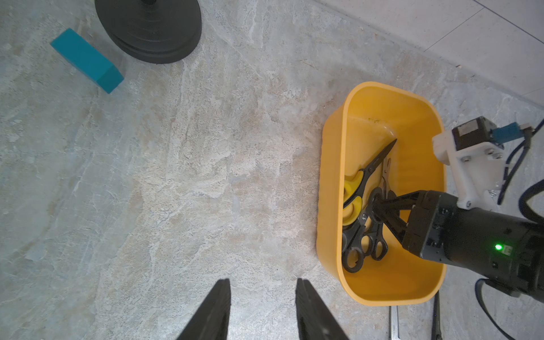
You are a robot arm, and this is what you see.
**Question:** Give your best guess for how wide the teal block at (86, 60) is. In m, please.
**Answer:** 0.025

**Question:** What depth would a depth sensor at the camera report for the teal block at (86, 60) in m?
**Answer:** 0.187

